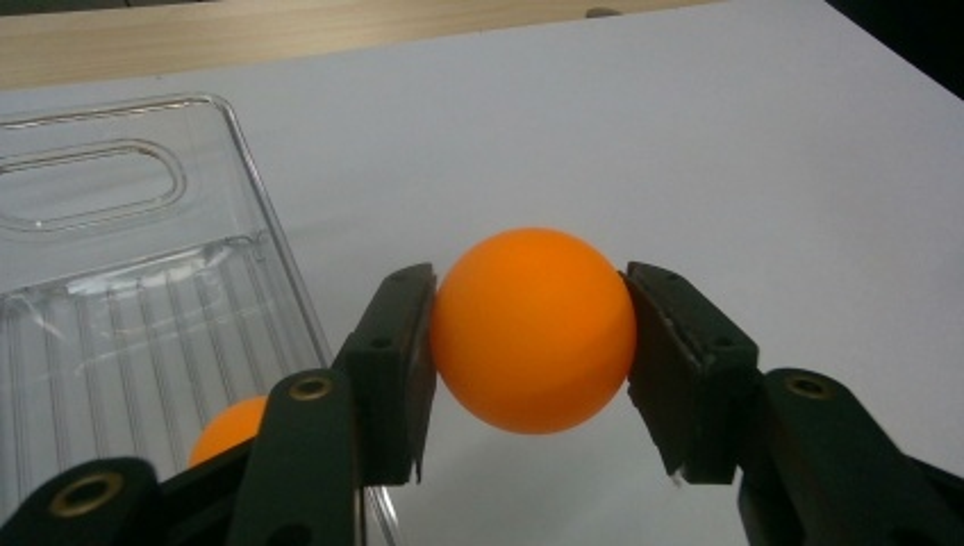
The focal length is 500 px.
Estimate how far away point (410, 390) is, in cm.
7.4
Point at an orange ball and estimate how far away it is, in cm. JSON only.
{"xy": [533, 319], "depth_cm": 7.0}
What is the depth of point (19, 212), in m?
0.199
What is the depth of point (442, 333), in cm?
8.1
